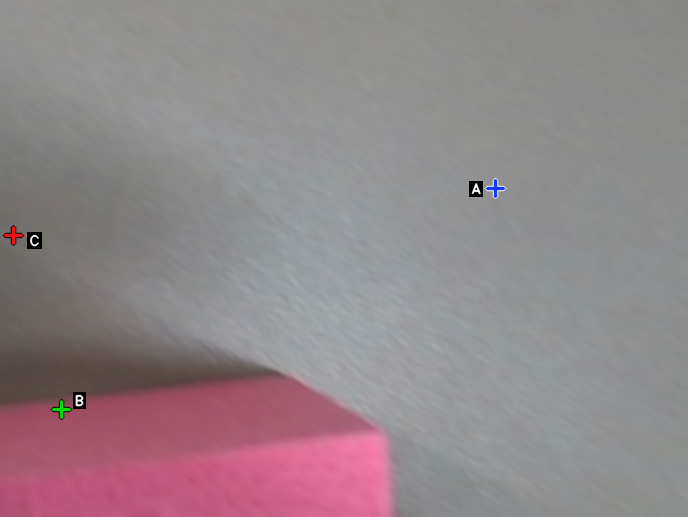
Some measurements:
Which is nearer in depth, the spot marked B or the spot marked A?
the spot marked B

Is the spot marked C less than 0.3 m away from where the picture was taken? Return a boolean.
true

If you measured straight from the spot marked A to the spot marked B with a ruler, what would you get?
0.092 m

